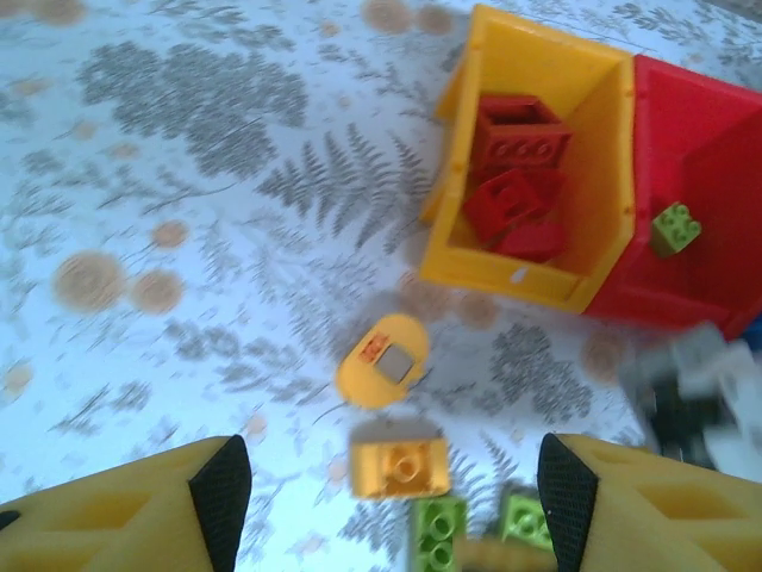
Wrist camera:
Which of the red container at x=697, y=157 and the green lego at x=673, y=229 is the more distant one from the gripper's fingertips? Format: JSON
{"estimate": "red container"}
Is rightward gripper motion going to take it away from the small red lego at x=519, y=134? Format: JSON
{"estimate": false}
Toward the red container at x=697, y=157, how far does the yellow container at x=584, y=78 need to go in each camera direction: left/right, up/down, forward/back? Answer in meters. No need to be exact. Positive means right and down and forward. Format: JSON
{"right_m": 0.12, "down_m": 0.04, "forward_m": 0.05}
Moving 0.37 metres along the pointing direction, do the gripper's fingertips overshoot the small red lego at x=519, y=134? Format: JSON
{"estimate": true}
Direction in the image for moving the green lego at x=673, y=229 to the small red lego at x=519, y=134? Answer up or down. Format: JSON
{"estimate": "up"}
